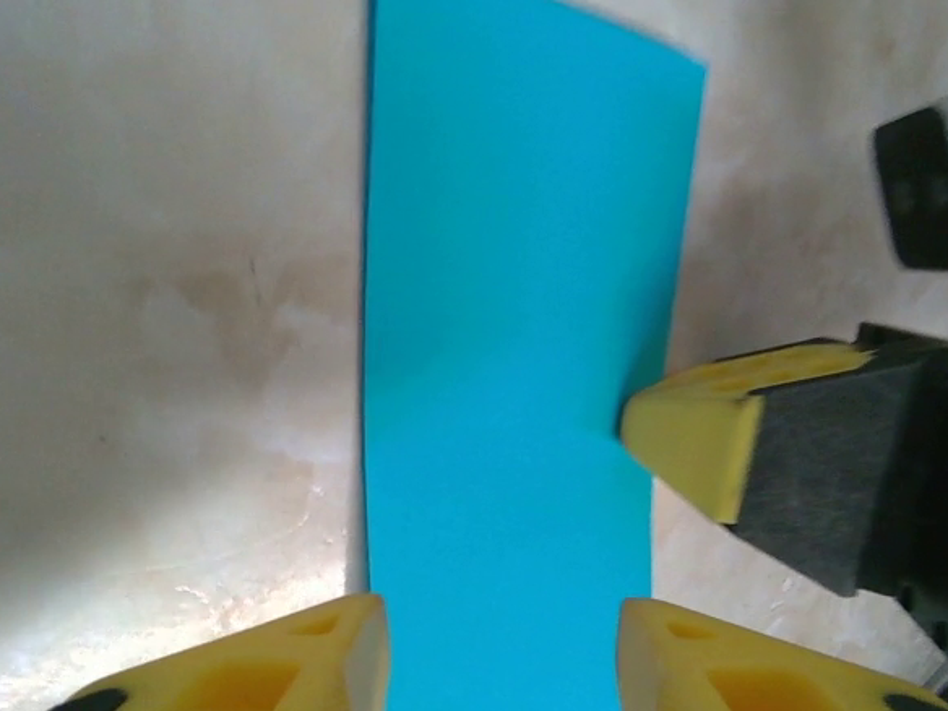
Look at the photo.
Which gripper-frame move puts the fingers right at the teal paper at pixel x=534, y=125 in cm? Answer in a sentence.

I can touch the teal paper at pixel x=534, y=125 with my fingertips by moving 0.7 centimetres to the right, 6.3 centimetres up and 8.9 centimetres forward.

